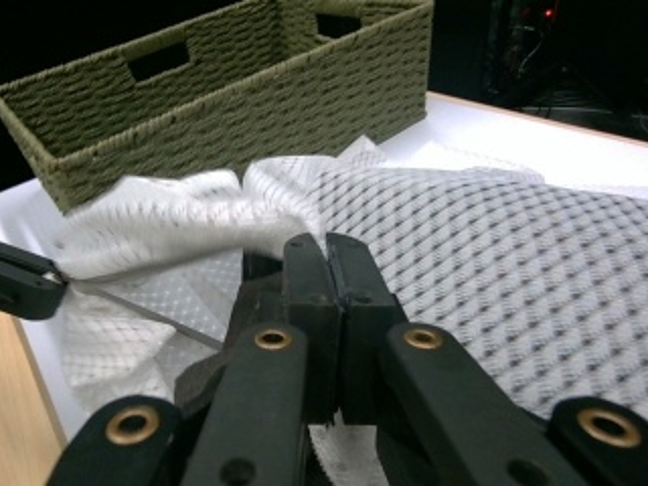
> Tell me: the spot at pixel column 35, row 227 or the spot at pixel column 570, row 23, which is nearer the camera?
the spot at pixel column 35, row 227
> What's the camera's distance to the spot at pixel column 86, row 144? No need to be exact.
around 51 cm
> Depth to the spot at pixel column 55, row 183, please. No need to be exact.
around 28 cm
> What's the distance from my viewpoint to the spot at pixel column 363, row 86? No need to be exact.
around 43 cm
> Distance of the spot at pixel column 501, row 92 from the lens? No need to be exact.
around 178 cm
